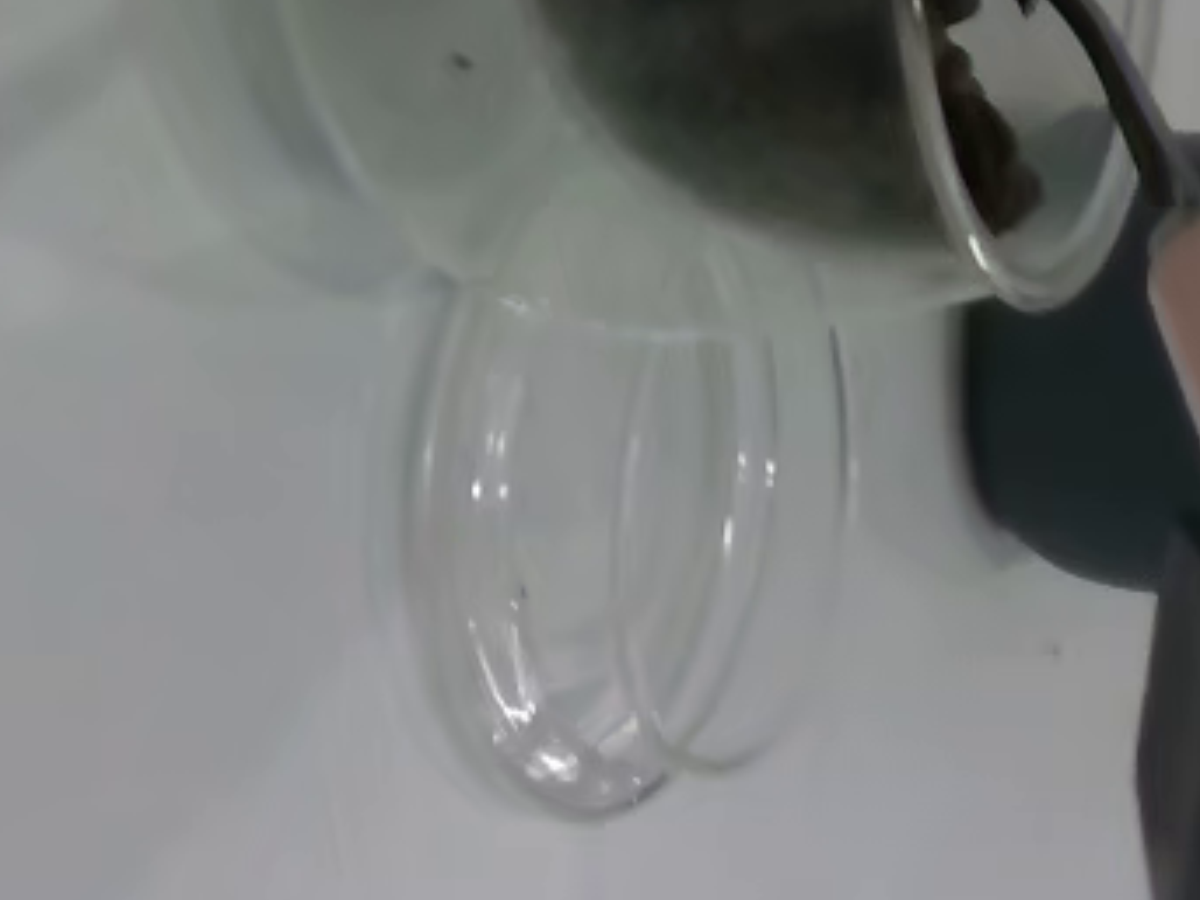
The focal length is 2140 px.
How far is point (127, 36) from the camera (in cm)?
22.0
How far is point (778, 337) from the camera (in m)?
0.357
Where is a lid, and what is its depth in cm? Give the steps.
Position in the image: (624, 534)
Opposite edges: (594, 815), (643, 338)
Size in pixels = √((643 − 594)² + (815 − 338)²) = 480 px
Real size ≈ 6.8 cm
Depth = focal length × real size / size in pixels = 2140 × 6.8 / 480 = 30.3 cm
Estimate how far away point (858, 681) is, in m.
0.390
